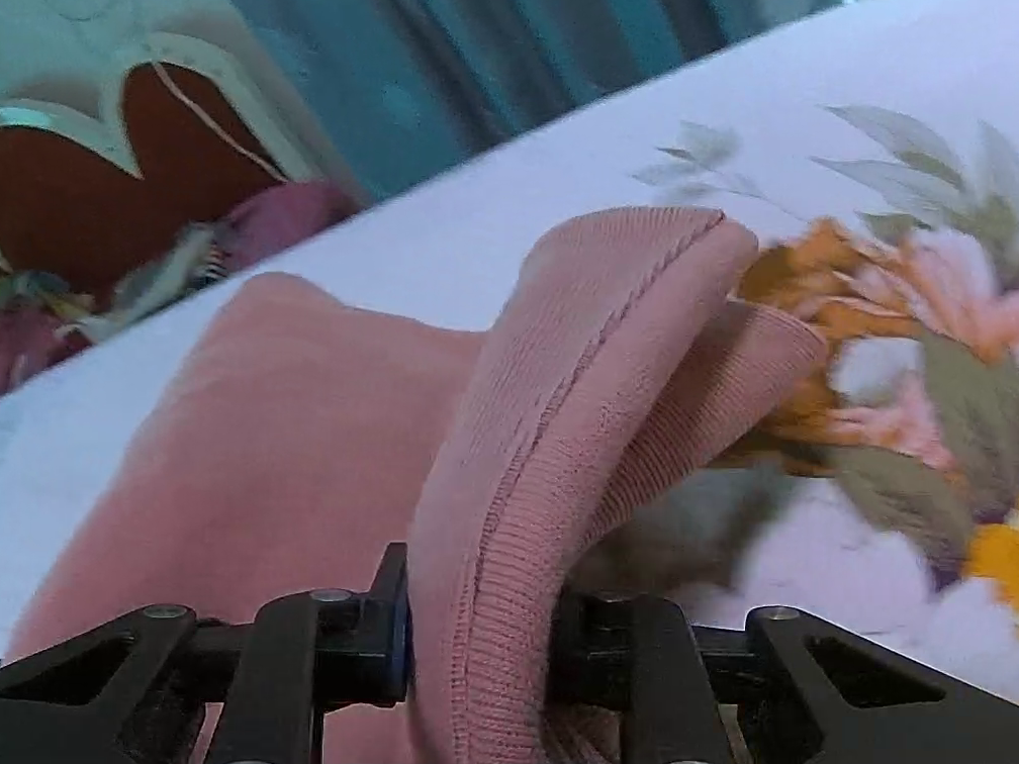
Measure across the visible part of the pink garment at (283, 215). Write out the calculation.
Actual size ~ 24.8 cm
Edge pixels: (228, 242), (338, 189)
Apparent size = sqrt((338 - 228)**2 + (242 - 189)**2) = 122 px
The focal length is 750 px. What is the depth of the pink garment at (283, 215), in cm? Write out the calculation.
Distance = focal length * actual size / apparent size = 750 * 24.8 / 122 = 152.5 cm
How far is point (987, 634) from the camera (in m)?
0.14
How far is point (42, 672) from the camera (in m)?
0.07
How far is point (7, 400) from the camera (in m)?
0.78
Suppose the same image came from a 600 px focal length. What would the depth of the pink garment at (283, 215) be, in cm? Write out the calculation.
Distance = focal length * actual size / apparent size = 600 * 24.8 / 122 = 122.0 cm
